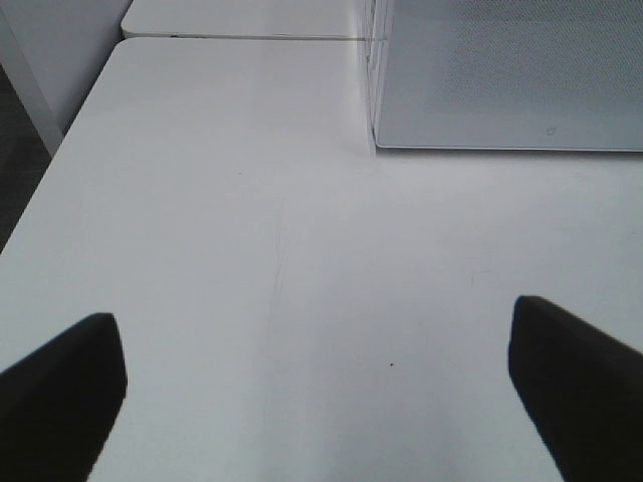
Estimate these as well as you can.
Input: depth from camera for the bare table near (302, 202)
(Unit: cm) Reply in plain English.
Output: It's about 47.5 cm away.
Input: depth from camera for the spot at pixel (443, 71)
(Unit: cm) Reply in plain English.
Output: It's about 43.6 cm away.
Input: depth from camera for the spot at pixel (511, 204)
(Unit: cm) Reply in plain English.
Output: It's about 47.0 cm away.
